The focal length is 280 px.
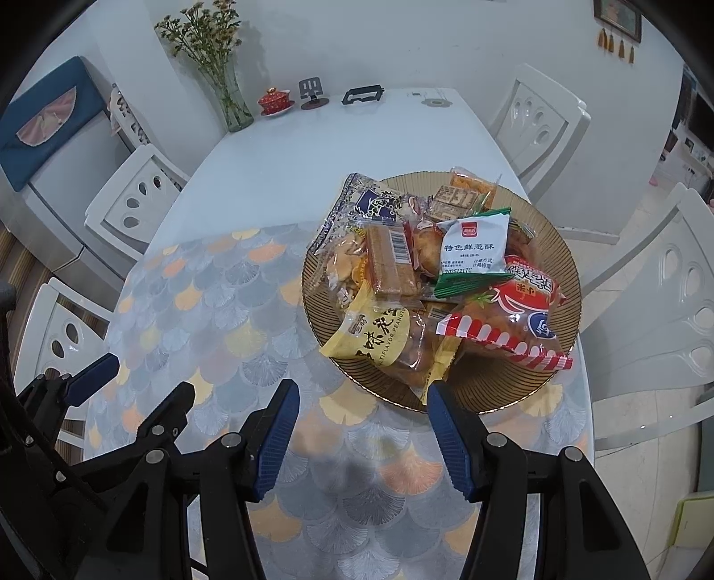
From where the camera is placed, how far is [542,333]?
0.16 metres

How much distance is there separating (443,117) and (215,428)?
2.371ft

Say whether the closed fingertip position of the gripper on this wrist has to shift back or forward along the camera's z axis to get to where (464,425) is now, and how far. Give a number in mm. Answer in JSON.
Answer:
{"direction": "back", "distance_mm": 44}

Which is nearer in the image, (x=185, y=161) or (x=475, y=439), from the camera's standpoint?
(x=475, y=439)

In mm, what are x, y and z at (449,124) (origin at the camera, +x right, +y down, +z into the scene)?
(202, -419, 477)

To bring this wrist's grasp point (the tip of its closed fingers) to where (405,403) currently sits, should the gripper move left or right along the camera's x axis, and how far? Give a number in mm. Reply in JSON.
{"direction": "right", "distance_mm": 32}

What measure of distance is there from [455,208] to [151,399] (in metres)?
0.43

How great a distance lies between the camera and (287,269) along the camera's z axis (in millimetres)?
332

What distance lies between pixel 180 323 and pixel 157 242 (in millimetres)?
283

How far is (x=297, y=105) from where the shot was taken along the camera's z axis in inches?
26.57

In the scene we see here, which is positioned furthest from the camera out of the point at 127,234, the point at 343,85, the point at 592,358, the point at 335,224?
the point at 343,85

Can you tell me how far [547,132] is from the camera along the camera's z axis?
0.36 m

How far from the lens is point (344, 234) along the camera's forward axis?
23.7 cm

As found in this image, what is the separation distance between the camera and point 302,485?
216 millimetres

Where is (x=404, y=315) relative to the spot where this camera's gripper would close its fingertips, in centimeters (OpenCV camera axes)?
(3.2, -3.6, 6.4)

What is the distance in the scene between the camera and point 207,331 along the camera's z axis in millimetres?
313

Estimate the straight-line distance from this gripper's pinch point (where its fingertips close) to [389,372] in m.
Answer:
0.07

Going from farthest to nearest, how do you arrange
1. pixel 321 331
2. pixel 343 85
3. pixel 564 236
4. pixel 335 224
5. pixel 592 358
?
pixel 564 236 > pixel 343 85 > pixel 592 358 > pixel 335 224 > pixel 321 331

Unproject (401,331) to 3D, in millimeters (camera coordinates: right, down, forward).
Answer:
(31, 11, 191)

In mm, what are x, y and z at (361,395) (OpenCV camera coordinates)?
(4, 74, 247)

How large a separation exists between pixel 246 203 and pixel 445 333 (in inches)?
16.86

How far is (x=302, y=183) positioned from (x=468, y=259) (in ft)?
1.17

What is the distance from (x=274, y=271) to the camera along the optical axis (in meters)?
0.34

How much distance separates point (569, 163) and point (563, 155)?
0.064 ft

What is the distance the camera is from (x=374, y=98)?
58.1 cm

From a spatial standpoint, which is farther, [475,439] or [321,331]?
[321,331]

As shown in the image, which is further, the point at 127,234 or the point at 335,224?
the point at 127,234
